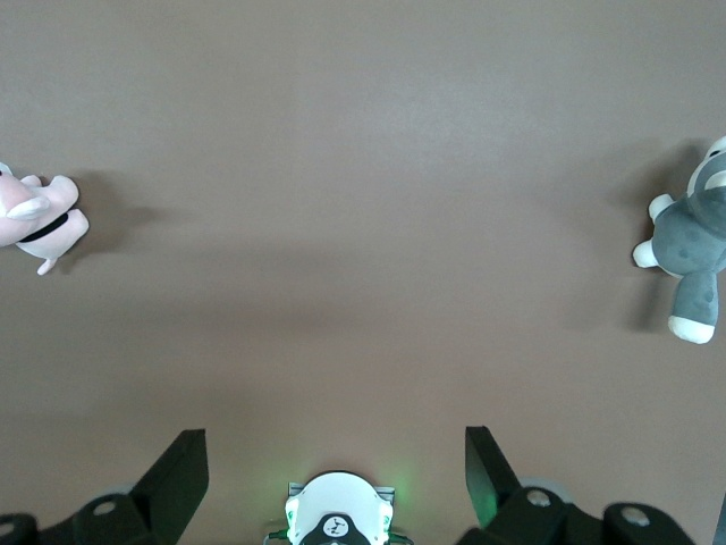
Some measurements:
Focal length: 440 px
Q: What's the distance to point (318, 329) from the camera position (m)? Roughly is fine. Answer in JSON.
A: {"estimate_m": 0.70}
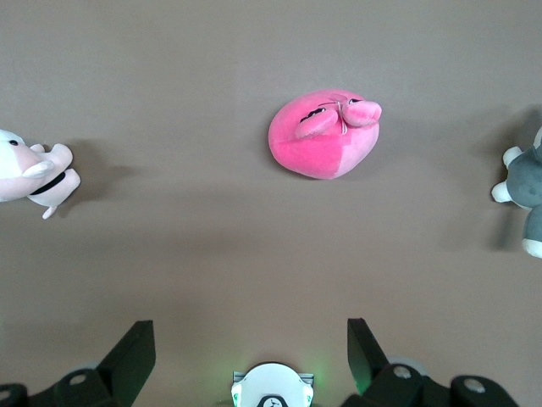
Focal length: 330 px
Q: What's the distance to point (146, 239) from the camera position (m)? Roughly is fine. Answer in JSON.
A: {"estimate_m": 0.68}
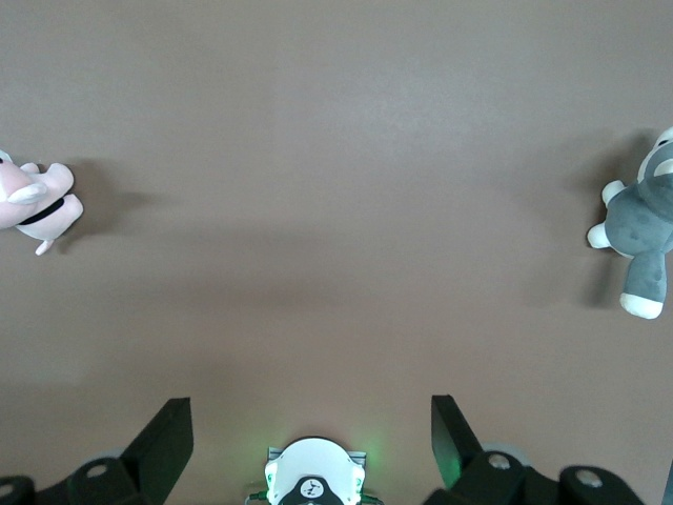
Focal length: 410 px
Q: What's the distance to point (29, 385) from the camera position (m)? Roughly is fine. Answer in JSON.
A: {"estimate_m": 0.73}
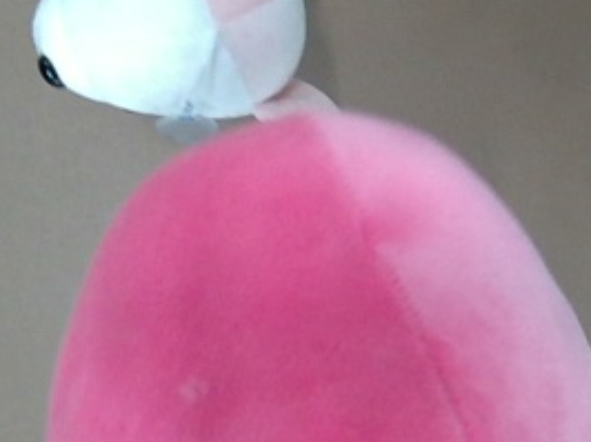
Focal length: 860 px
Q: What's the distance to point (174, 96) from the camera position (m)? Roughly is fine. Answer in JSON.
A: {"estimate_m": 0.37}
